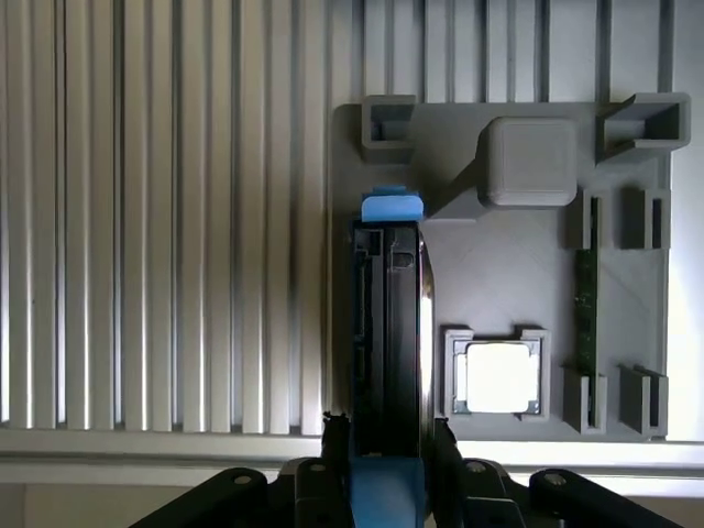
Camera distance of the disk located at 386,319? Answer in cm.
11.7
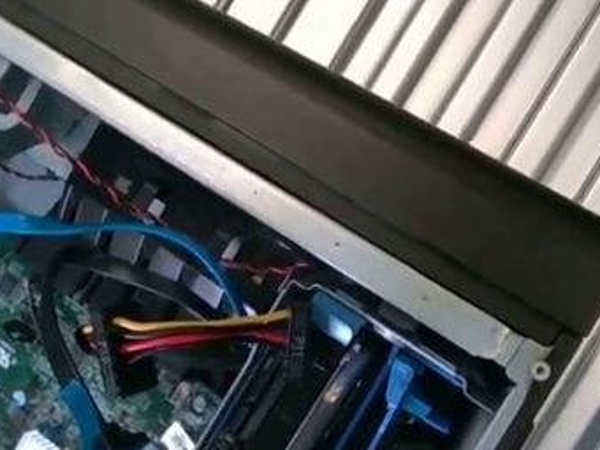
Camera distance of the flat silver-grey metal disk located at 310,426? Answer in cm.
21.1
